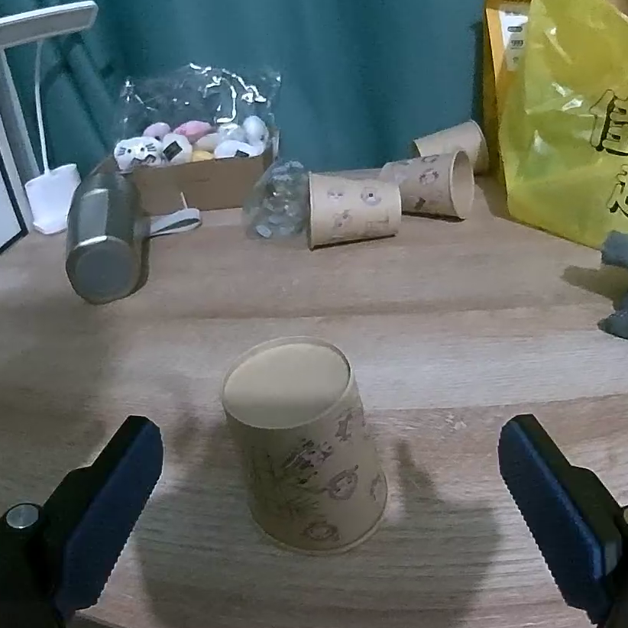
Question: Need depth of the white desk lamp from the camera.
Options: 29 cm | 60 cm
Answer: 60 cm

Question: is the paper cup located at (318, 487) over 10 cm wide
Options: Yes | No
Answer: No

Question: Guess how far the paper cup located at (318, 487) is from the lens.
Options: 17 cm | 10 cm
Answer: 17 cm

